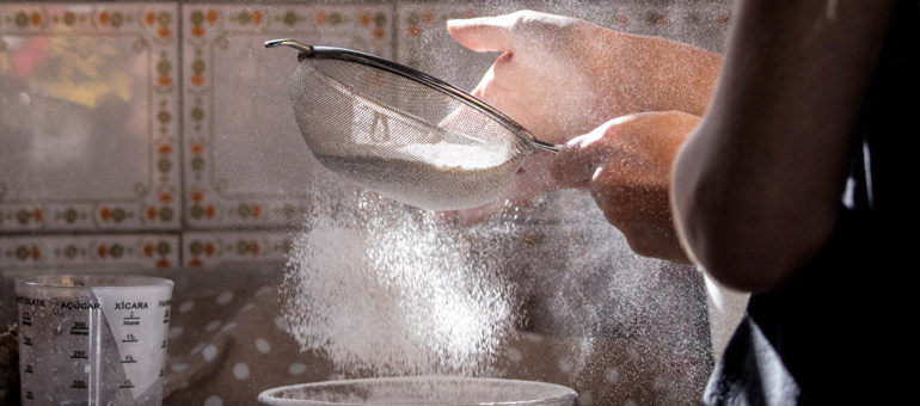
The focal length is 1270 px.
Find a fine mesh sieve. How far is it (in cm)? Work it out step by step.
Position in the image: (404, 130)
Edge pixels: (265, 44), (511, 176)
Span in pixels = sqrt((511 - 265)^2 + (176 - 44)^2) = 279 px
Physical span: about 19.5 cm
Depth = focal length * physical span / span in pixels = 1270 * 19.5 / 279 = 88.8 cm
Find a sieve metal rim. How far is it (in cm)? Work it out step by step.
Position in the image: (416, 78)
Edge pixels: (265, 42), (559, 147)
Span in pixels = sqrt((559 - 265)^2 + (147 - 42)^2) = 312 px
Physical span: about 21.5 cm
Depth = focal length * physical span / span in pixels = 1270 * 21.5 / 312 = 87.5 cm
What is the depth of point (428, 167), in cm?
88.2
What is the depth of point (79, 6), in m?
1.151
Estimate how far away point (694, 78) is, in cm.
96.2
